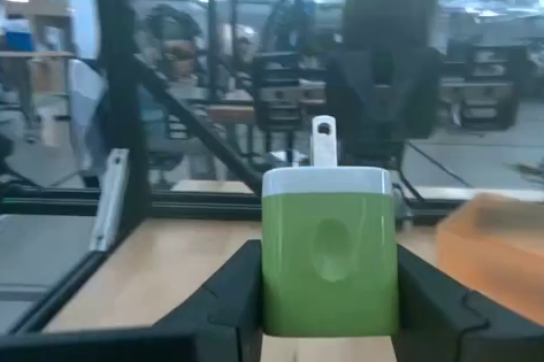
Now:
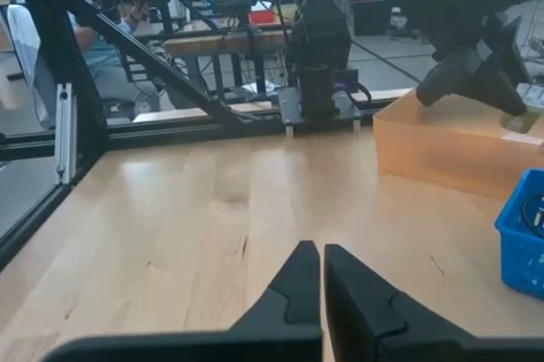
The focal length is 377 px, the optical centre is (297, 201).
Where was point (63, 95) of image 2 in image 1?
[116, 160]
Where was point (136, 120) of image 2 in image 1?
[177, 187]
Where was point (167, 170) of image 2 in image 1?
[207, 250]
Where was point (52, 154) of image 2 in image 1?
[93, 215]
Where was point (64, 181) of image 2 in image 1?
[102, 248]
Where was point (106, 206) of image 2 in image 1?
[141, 285]
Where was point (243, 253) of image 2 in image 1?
out of view
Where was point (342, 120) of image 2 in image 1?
[393, 218]
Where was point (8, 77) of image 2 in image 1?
[55, 117]
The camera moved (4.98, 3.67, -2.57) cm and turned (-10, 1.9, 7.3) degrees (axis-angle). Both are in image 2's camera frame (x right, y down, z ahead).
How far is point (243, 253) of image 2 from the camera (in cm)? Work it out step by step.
Match in image 1: out of view, so can't triangulate
Depth: about 34.9 cm
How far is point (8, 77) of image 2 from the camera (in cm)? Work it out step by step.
Match in image 1: (55, 117)
Lens distortion: small
Without the rotation = (55, 117) rotated by (10, -1.9, -7.3) degrees = (10, 77)
Disparity in x = 10 - 8 = 2 px, too small to triangulate
Depth: about 366.4 cm
